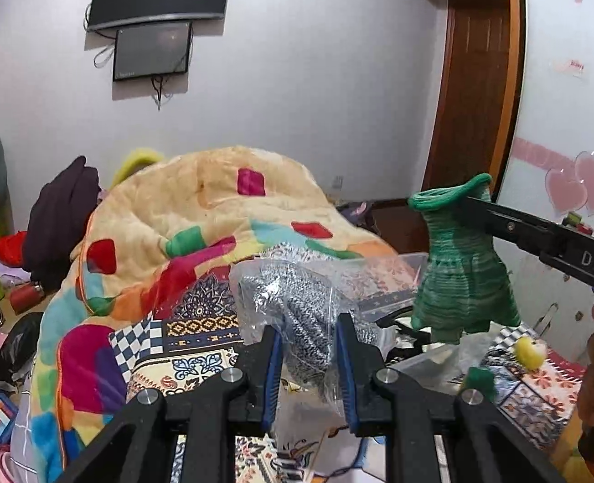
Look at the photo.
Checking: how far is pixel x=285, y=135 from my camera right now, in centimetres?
161.7 centimetres
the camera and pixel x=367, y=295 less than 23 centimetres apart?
no
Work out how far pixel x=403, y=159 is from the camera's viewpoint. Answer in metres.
2.135 metres
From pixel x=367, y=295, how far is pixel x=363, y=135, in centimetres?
172.1 centimetres
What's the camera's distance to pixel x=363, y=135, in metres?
1.852 metres
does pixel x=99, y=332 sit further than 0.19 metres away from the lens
yes
